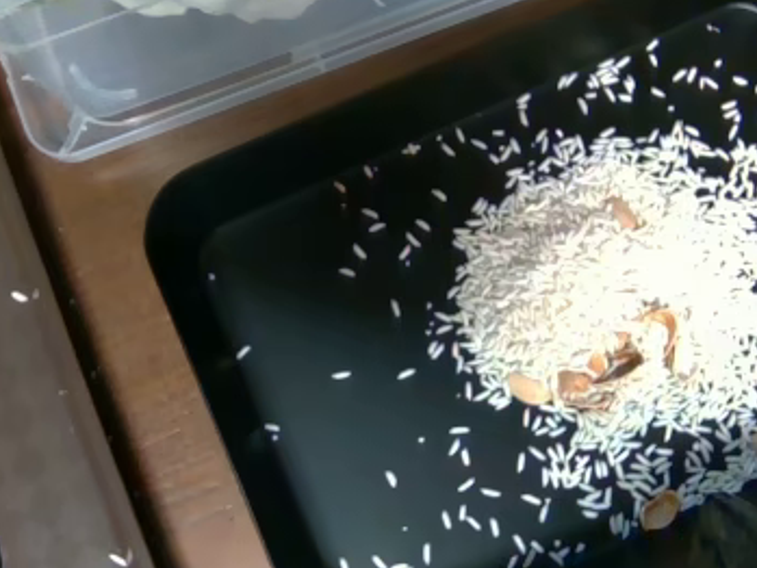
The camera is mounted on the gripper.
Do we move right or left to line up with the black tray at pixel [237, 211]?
left
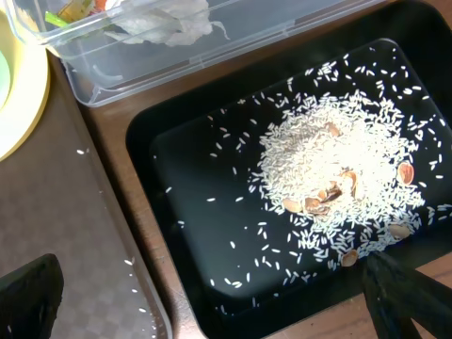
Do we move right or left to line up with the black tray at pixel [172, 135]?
left
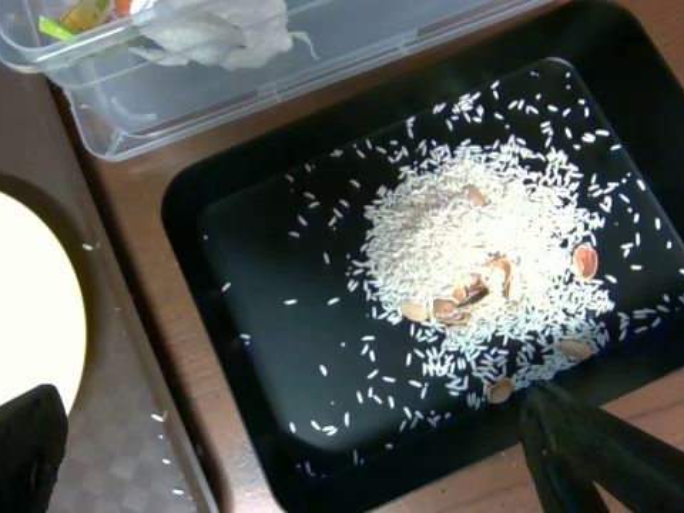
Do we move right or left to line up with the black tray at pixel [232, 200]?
left
